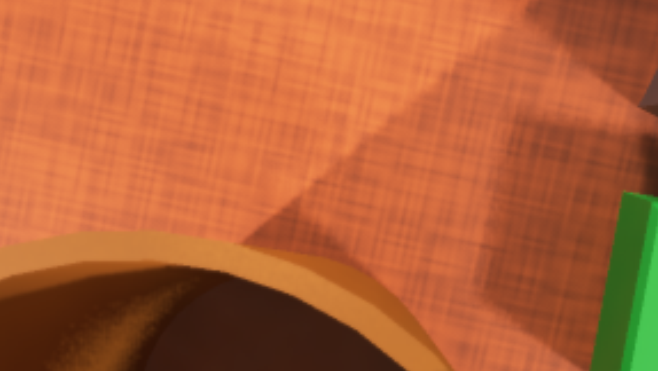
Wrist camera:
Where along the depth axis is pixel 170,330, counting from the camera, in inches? Looks like 8.7 inches.
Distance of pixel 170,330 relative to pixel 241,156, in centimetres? That's roughly 3.6 centimetres.
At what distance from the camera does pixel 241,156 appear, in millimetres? Estimated at 221 millimetres.
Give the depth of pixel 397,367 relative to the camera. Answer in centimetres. That's 21.6 centimetres.
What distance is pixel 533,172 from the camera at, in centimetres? I'd say 21.5 centimetres.
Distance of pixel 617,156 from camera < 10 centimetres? nope
